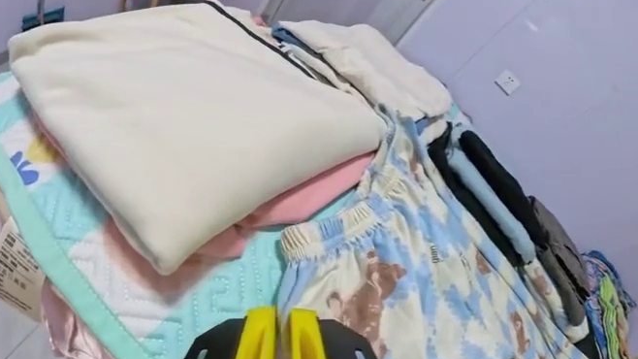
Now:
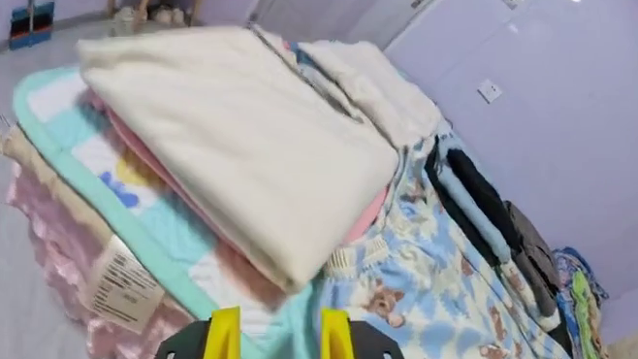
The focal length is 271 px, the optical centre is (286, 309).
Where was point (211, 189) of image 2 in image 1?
[71, 147]
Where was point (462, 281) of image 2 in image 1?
[475, 279]
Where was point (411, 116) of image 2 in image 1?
[413, 94]
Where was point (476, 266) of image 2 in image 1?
[495, 264]
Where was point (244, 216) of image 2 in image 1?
[96, 171]
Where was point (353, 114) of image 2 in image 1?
[340, 87]
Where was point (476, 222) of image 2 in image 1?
[494, 214]
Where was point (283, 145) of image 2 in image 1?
[183, 89]
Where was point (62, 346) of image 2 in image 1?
[49, 342]
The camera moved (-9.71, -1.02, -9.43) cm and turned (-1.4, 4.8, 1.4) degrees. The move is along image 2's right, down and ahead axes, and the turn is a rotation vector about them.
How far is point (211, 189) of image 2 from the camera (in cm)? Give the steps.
Match in image 1: (71, 147)
Lens distortion: too large to triangulate
Depth by eye ~ 20.9 cm
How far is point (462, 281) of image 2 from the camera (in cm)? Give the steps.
Match in image 1: (475, 279)
Lens distortion: too large to triangulate
Depth by eye ~ 59.0 cm
